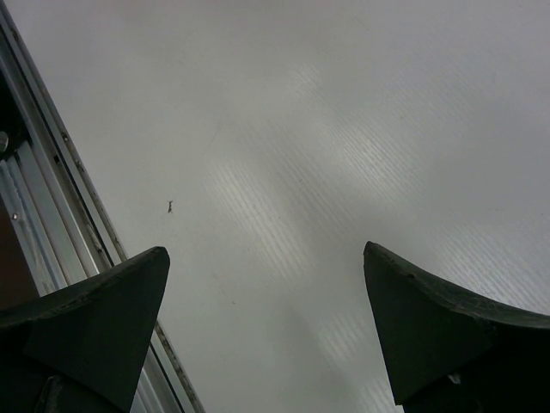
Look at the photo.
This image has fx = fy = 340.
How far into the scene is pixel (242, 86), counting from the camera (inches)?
About 12.7 inches

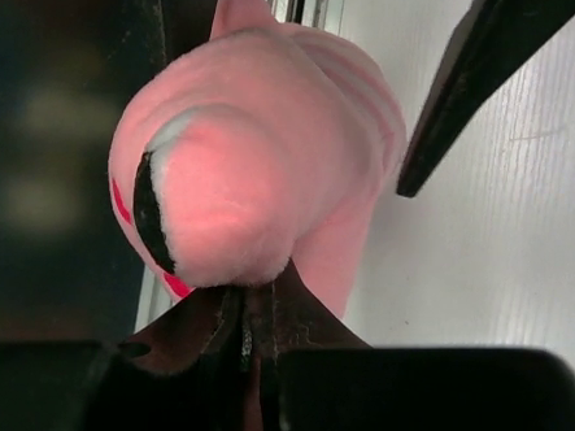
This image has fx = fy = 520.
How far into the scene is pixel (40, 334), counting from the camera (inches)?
About 17.3 inches

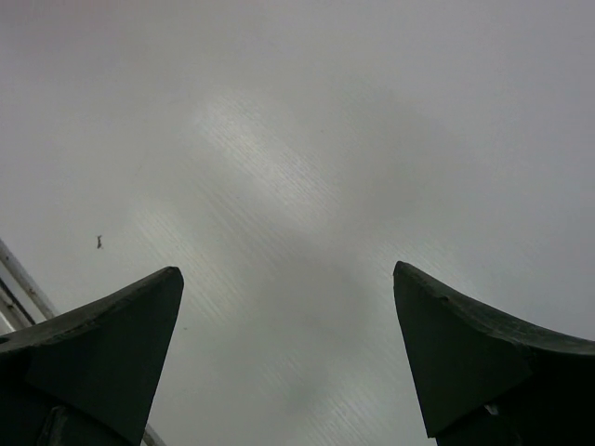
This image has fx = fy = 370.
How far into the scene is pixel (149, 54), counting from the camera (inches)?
About 14.0 inches

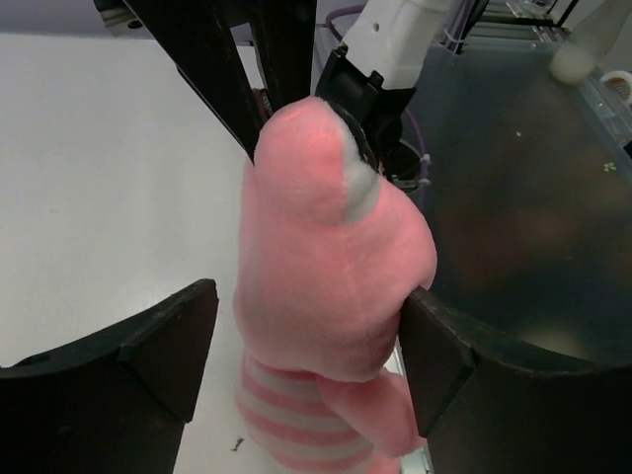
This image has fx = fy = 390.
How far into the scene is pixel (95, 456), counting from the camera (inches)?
About 3.0 inches

